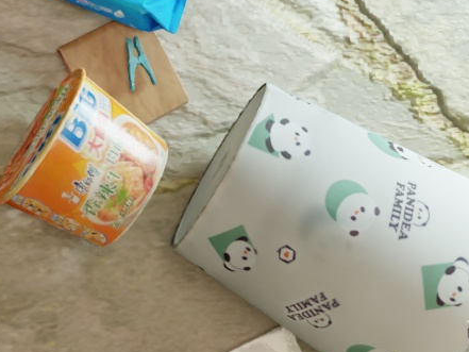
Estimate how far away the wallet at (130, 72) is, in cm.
100.9
